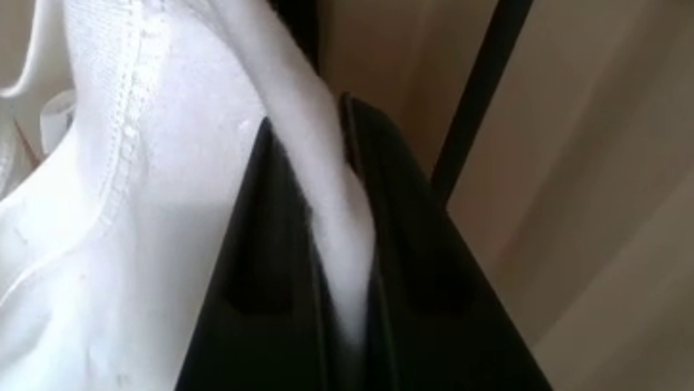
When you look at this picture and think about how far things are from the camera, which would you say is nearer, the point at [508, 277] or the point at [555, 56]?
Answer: point at [555, 56]
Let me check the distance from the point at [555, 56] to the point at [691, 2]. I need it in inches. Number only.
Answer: 5.4
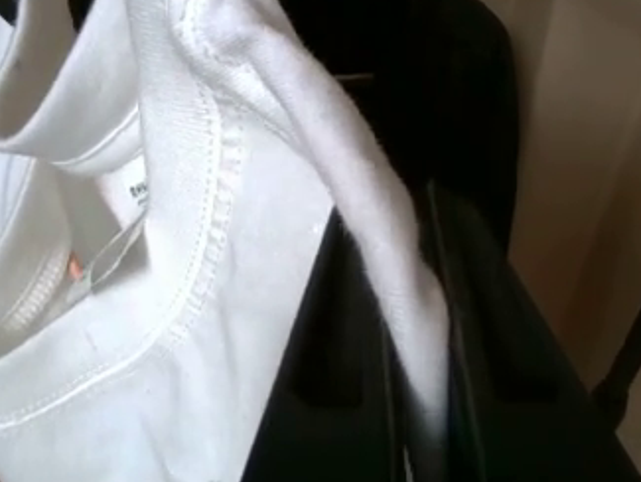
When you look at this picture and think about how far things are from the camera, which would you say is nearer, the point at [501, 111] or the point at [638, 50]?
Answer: point at [638, 50]
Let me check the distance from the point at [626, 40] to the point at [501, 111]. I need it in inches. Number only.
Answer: 6.5
